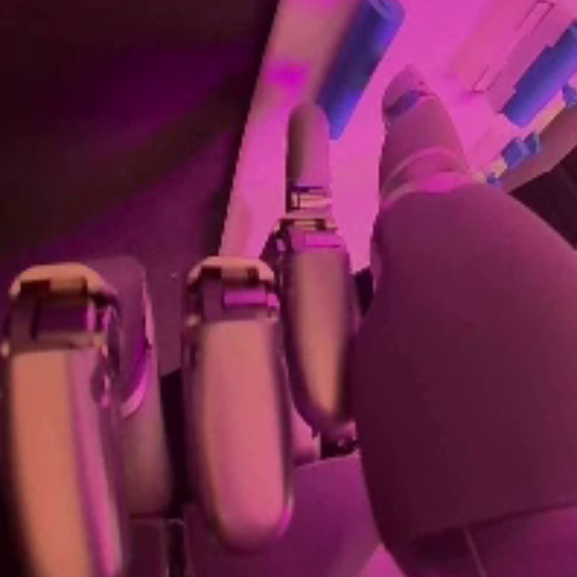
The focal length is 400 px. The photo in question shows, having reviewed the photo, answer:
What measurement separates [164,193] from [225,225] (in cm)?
4.7

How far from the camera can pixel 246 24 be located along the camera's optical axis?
104 millimetres

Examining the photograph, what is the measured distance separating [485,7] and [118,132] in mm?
150

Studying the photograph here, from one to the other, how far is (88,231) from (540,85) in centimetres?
22.0

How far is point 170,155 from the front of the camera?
5.29 inches

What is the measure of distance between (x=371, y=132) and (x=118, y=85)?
0.413 feet

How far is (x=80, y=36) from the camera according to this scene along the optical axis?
3.24 inches

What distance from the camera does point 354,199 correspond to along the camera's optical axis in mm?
241

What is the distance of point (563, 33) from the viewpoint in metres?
0.14

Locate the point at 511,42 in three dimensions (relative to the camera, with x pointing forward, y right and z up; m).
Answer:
(0.145, 0.101, 0.091)

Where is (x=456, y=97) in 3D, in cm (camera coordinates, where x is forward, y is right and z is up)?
(19.2, 9.1, 8.5)

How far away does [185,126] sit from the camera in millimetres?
127

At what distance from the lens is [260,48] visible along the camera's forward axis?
0.11m

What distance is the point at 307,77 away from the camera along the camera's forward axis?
0.13 m

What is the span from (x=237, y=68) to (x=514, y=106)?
0.16 meters

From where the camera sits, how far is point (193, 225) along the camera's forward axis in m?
0.18

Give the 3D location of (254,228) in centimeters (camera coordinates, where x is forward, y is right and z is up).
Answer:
(20.6, -1.8, 2.5)

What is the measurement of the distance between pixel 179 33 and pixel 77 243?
79 millimetres

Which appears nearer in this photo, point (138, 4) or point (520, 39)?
point (138, 4)
